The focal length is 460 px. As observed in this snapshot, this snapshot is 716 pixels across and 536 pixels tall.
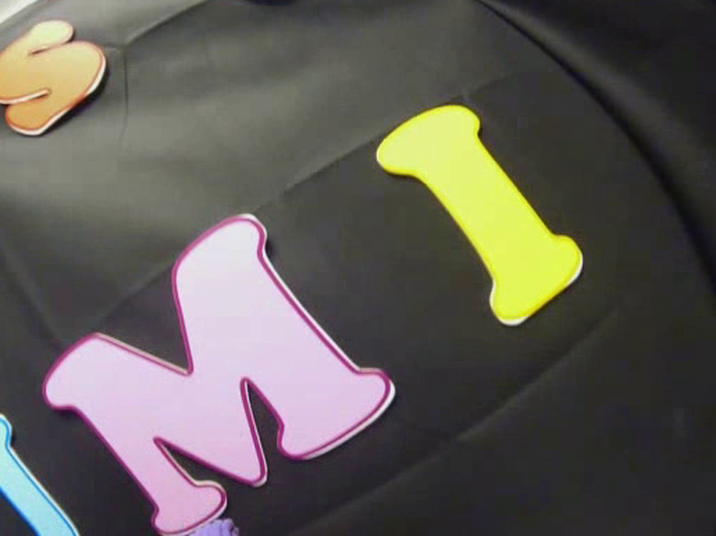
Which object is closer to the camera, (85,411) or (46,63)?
(85,411)

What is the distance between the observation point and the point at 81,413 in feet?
1.365

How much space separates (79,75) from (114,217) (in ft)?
0.993

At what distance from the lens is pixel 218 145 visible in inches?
20.21

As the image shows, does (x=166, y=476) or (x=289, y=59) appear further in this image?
(x=289, y=59)

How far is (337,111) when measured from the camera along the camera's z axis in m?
0.536

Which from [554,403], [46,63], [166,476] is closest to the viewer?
[166,476]

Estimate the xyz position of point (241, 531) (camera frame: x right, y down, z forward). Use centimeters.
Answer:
(-11.5, 33.0, 40.3)

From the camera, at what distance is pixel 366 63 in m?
0.565

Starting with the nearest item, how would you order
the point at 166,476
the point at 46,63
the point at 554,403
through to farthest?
the point at 166,476 < the point at 554,403 < the point at 46,63

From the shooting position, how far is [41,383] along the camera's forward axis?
41.9 centimetres

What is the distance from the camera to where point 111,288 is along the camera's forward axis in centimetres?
45.6

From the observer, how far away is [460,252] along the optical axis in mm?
501

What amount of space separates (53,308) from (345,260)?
35.4 cm

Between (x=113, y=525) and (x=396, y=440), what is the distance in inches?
14.29

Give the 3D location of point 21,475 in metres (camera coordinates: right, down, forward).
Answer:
(-0.416, 0.287, 0.384)

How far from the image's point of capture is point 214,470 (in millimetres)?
416

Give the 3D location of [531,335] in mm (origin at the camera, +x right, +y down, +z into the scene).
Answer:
(205, 75, 487)

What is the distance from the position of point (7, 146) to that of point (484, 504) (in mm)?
841

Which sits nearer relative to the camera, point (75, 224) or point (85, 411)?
point (85, 411)

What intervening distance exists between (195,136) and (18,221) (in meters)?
0.268

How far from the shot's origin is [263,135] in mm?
521

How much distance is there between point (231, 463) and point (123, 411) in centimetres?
14.2
